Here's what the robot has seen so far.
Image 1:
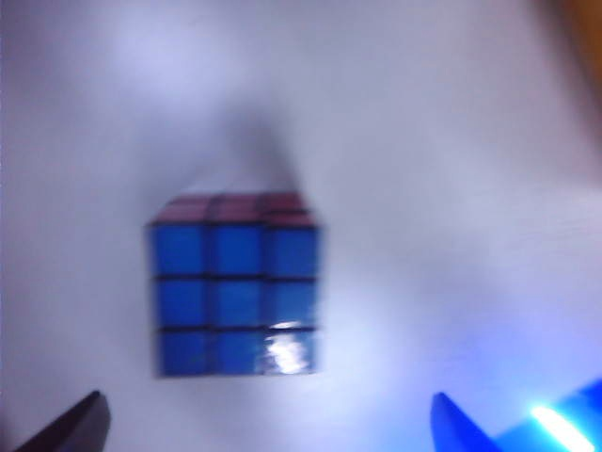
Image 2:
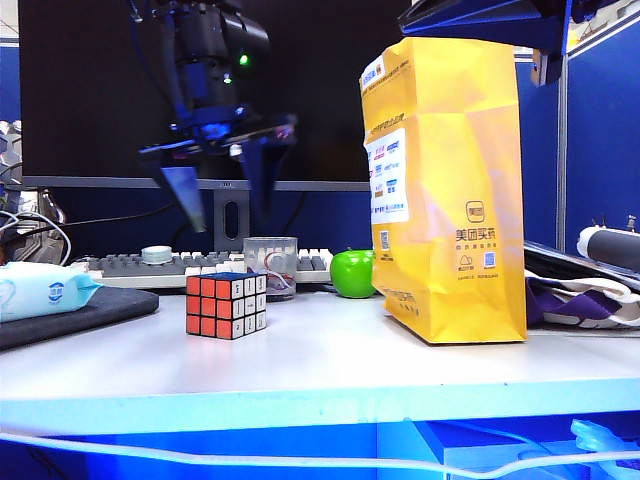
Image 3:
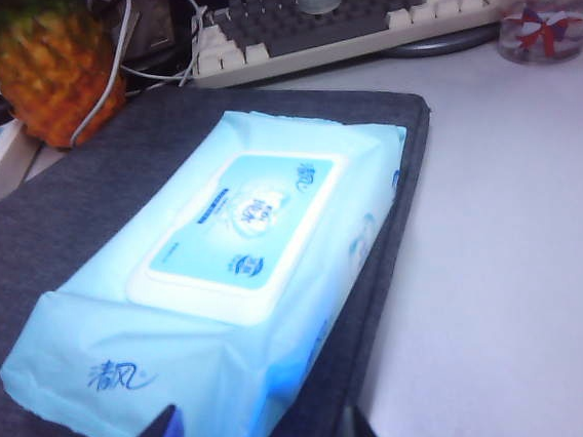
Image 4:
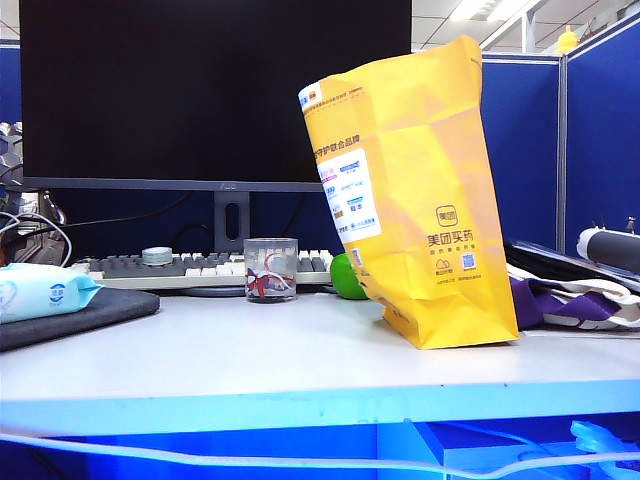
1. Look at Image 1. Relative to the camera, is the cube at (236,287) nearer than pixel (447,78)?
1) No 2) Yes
2)
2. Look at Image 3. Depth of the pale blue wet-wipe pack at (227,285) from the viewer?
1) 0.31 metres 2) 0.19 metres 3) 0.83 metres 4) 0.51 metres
2)
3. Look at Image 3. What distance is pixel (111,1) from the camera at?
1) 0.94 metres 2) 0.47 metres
2)
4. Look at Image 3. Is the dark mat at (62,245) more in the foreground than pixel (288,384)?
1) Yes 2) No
2)
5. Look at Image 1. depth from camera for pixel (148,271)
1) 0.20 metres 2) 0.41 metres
1)
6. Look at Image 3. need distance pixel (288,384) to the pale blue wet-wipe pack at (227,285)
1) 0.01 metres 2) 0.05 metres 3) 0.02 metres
2)
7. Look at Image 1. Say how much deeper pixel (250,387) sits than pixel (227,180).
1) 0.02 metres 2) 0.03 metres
2)
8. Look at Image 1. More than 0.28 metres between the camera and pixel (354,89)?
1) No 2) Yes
1)
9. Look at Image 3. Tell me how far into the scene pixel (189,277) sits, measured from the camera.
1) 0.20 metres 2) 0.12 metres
1)
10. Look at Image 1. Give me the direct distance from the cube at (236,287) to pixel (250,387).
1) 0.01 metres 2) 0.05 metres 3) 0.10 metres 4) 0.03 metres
3)
